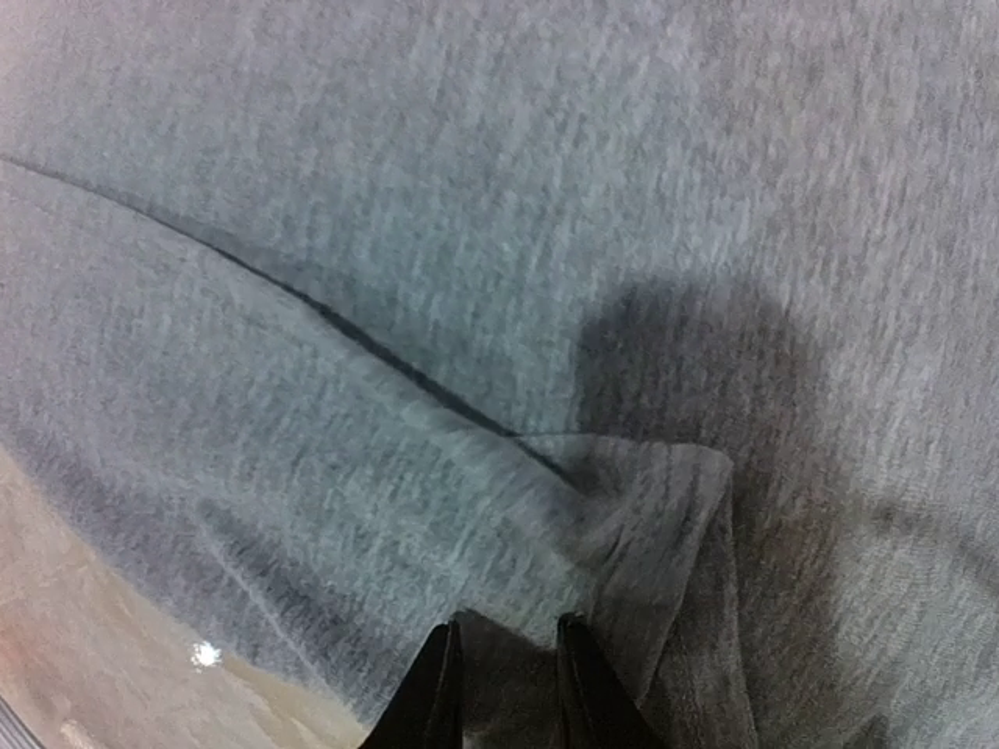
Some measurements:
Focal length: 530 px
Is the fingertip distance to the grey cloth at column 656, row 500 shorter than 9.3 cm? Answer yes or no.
Yes

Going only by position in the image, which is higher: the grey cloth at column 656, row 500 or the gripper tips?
The grey cloth at column 656, row 500

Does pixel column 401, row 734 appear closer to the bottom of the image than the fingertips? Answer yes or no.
Yes

